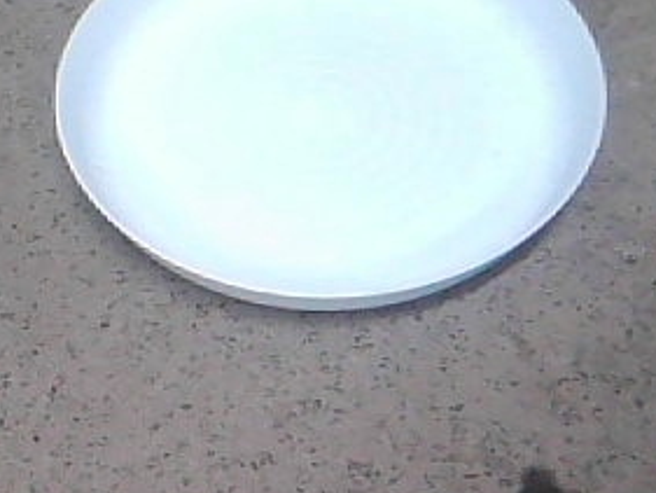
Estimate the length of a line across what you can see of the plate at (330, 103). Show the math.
Real size: about 18.0 cm
Edge pixels: (57, 107), (603, 107)
Apparent size = 603 - 57 = 546 px
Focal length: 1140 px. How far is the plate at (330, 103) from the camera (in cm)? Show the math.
Depth = focal length * real size / apparent size = 1140 * 18.0 / 546 = 37.6 cm
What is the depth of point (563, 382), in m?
0.337
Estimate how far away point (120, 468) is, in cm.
33.0
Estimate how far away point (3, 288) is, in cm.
36.8
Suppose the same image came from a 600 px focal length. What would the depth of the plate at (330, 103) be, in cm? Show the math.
Depth = focal length * real size / apparent size = 600 * 18.0 / 546 = 19.8 cm
